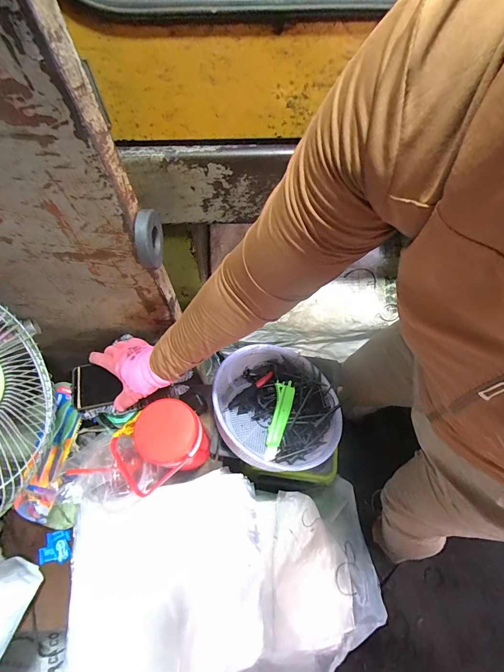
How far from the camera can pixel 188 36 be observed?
0.398 metres

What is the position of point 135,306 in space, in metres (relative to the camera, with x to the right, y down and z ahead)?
(-0.184, -0.046, 0.530)

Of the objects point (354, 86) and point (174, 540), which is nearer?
point (354, 86)

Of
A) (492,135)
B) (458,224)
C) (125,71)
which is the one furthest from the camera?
(125,71)

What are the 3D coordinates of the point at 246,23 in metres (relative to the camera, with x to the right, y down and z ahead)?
(-0.006, -0.365, 0.392)

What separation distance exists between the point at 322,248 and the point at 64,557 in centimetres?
72.0

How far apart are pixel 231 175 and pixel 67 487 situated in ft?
1.887

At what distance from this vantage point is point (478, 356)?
219 millimetres

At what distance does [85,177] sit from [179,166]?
0.845 ft

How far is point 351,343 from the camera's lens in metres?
1.051

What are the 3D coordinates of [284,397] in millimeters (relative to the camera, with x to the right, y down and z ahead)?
(67, 129, 700)

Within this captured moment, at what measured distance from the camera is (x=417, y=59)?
6.11 inches

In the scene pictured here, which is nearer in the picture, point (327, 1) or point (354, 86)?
point (354, 86)

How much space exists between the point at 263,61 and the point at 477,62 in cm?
37.6

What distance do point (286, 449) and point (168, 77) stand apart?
62.7cm

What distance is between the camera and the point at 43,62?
0.734 feet

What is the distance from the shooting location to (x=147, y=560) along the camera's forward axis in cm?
55.5

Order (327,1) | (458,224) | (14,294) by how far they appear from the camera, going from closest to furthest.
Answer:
(458,224)
(327,1)
(14,294)

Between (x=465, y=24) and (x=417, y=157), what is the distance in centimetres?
5.2

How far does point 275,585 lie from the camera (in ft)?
2.322

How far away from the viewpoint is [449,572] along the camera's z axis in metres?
1.046

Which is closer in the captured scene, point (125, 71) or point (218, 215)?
point (125, 71)

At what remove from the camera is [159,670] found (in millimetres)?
491
